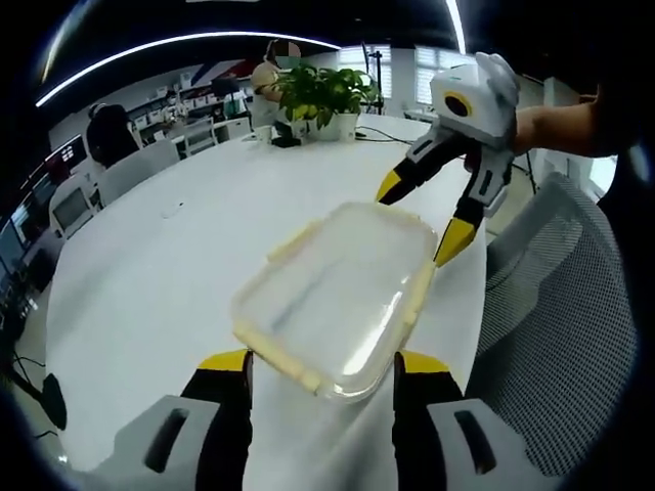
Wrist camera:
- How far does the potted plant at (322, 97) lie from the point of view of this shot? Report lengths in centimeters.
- Its depth is about 60.3 cm.
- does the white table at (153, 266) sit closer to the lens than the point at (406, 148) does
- yes
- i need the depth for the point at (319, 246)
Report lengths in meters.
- Around 0.195 m.
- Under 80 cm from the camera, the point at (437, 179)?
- yes
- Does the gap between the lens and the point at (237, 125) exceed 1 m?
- yes
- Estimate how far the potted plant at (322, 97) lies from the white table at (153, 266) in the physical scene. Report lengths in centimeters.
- Around 69.8 cm.
